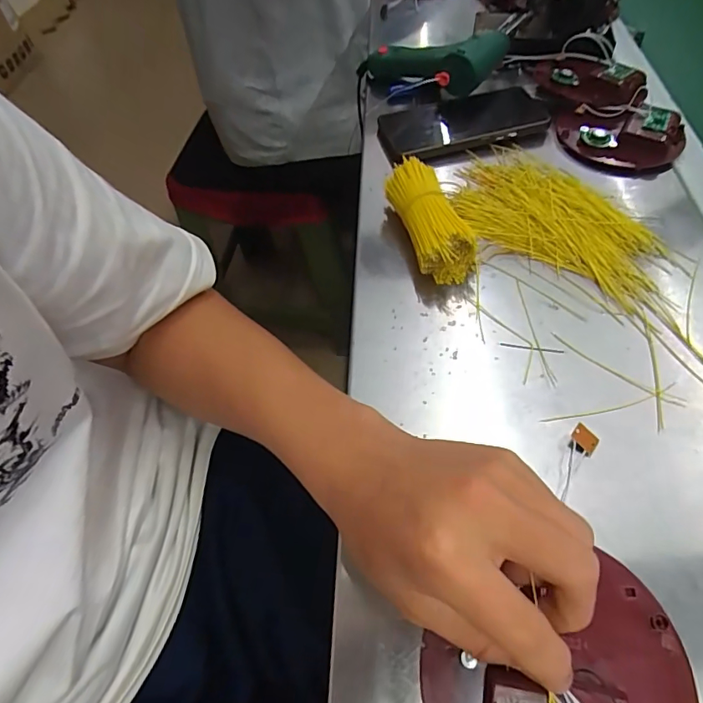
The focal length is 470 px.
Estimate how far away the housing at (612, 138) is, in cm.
44.1
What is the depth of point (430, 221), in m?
0.360
